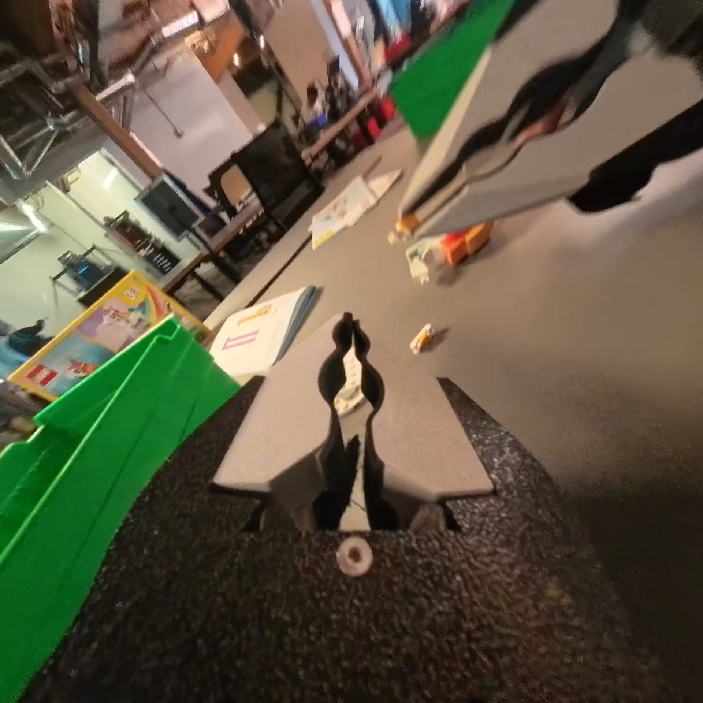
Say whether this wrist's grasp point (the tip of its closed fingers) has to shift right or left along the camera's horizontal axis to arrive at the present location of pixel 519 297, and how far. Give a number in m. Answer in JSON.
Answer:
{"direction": "right", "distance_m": 0.107}

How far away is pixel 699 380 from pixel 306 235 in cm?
56.6

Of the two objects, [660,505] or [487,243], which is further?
[487,243]

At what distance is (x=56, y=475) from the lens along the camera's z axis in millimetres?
291

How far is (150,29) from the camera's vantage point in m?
4.30

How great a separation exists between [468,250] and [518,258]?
38mm

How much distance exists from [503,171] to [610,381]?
0.10 meters

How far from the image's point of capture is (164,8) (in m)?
4.33

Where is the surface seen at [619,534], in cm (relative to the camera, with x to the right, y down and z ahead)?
(9.1, 6.2, 10.0)

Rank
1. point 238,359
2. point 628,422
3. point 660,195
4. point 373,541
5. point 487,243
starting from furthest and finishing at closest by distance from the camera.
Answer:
point 238,359 → point 487,243 → point 660,195 → point 628,422 → point 373,541

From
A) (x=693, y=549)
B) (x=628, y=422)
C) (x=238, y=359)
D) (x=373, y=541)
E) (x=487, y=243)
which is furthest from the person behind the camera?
(x=238, y=359)

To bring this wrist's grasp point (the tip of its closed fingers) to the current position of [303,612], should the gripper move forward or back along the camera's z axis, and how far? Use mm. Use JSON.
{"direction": "back", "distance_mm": 109}

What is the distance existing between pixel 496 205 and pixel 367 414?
5.36 inches

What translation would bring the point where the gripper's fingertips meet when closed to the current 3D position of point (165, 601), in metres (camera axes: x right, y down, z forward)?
(-0.028, 0.053, -0.108)

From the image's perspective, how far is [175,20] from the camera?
427.6 cm

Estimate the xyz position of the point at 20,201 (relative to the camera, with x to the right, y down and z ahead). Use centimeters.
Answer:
(-491.8, -222.9, 438.5)

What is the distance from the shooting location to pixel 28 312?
4561mm

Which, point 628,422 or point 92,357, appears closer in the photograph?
point 628,422

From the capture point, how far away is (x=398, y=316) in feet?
0.81

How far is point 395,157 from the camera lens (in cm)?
58.0

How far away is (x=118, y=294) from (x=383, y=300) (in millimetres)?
377

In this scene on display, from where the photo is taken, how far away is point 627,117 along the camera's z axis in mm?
104

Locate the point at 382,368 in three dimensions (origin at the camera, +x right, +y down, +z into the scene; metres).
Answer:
(0.011, 0.006, 0.100)

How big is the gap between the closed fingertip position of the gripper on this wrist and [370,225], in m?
0.31

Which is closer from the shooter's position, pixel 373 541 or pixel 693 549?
pixel 373 541

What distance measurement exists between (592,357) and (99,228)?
22.389 ft

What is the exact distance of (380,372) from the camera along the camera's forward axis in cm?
9.8
